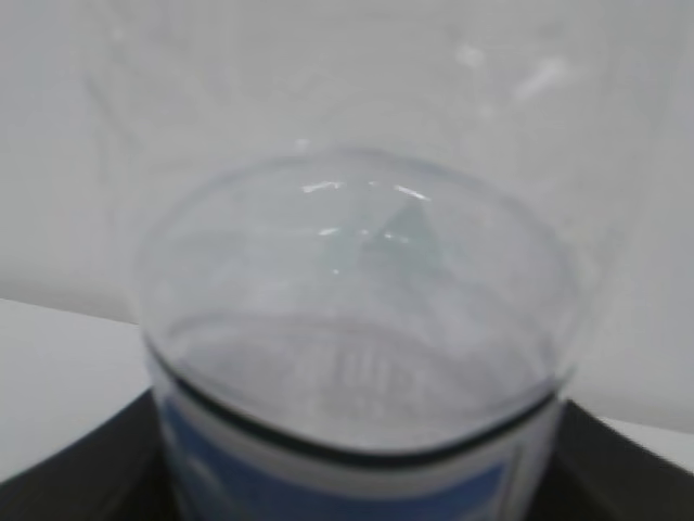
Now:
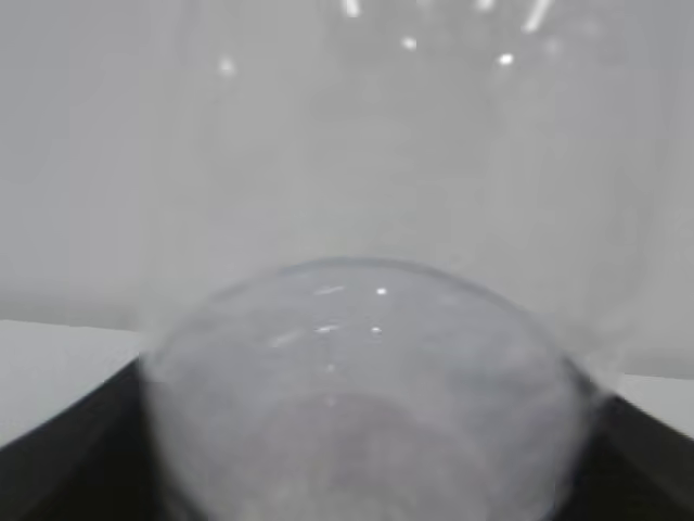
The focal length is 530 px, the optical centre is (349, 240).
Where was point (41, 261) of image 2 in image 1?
[102, 256]
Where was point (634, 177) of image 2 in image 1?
[676, 234]
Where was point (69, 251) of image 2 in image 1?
[129, 250]
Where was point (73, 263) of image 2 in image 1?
[130, 261]
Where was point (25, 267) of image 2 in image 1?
[86, 261]
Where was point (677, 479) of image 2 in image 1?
on the gripper
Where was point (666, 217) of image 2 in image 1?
out of view
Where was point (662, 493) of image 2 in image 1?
on the gripper
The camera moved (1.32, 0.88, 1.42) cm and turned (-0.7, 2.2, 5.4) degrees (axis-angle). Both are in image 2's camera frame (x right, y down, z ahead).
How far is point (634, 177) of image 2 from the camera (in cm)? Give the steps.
Match in image 1: (676, 234)
Lens distortion: small
Without the rotation = (676, 234) rotated by (0.7, -2.2, -5.4) degrees = (646, 199)
Disparity in y = 199 - 177 = 22 px
Pixels from centre = 199 - 240 = -41 px
Depth = (focal length * move down - pixels from centre * move ahead) / disparity = (530 * 0.88 - (-41) * 1.42) / 22 = (466.4 - (-58.22)) / 22 = 524.62 / 22 = 23.8 cm
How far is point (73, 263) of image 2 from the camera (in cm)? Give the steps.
Match in image 1: (130, 261)
Lens distortion: small
Without the rotation = (130, 261) rotated by (0.7, -2.2, -5.4) degrees = (109, 277)
Disparity in x = 109 - 73 = 36 px
Pixels from centre = 109 - 349 = -240 px
Depth = (focal length * move right - pixels from centre * move ahead) / disparity = (530 * 1.32 - (-240) * 1.42) / 36 = (699.6 - (-340.8)) / 36 = 1040.4 / 36 = 28.9 cm
